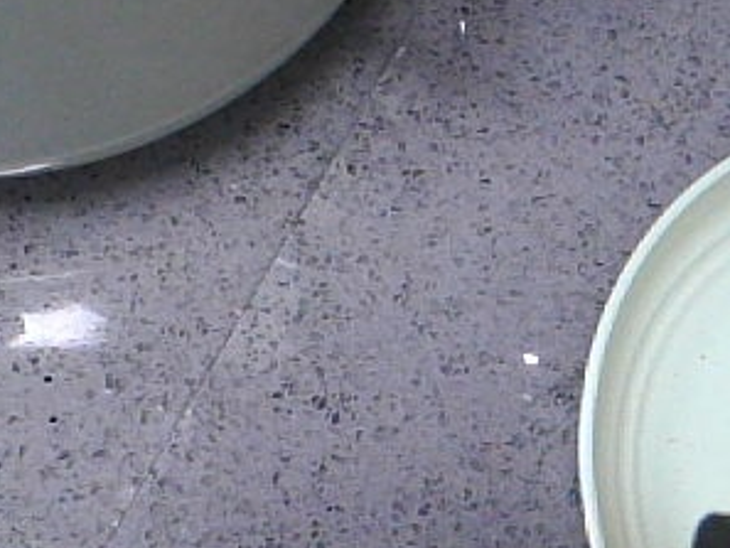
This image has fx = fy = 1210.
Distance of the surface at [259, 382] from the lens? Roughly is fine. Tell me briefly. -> Somewhere near 0.31 m.
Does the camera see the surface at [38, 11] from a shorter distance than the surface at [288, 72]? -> yep
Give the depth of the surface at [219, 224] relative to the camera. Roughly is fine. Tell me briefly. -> Looks like 0.33 m.
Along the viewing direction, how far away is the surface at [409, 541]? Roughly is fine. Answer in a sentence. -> I'd estimate 0.30 m.
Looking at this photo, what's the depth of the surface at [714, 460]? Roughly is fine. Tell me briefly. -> 0.31 m.
